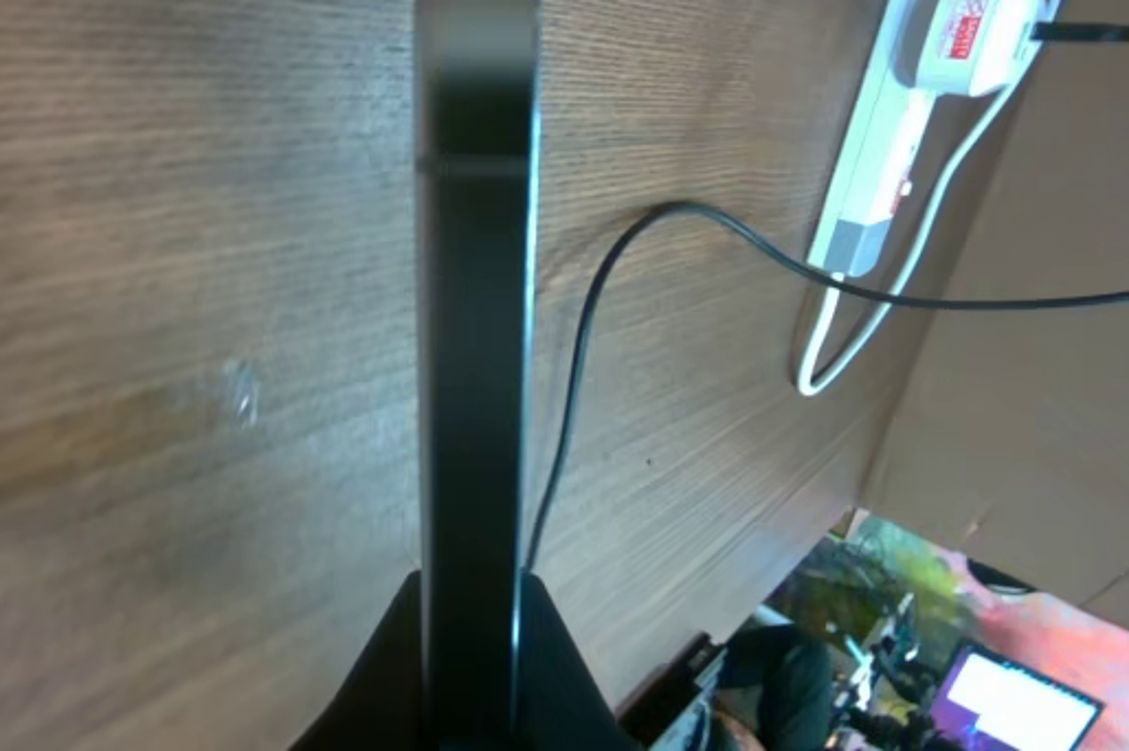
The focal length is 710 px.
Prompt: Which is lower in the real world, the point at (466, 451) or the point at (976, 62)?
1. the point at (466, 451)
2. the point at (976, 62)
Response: 2.

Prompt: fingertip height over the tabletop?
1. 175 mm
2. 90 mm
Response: 2.

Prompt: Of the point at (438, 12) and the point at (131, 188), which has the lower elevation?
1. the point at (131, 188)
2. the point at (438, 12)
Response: 1.

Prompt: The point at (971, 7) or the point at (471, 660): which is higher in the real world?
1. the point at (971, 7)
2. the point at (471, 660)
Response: 2.

